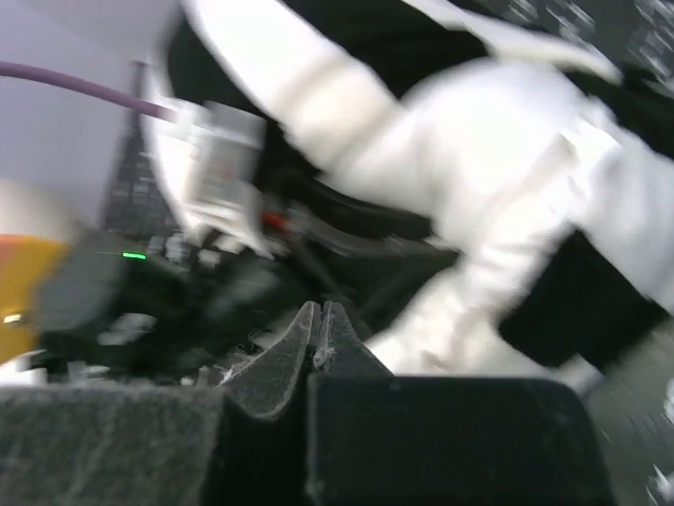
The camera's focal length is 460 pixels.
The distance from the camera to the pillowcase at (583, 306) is 23.2 cm.
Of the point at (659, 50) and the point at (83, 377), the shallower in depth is the point at (83, 377).
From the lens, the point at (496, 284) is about 23.3 cm away.
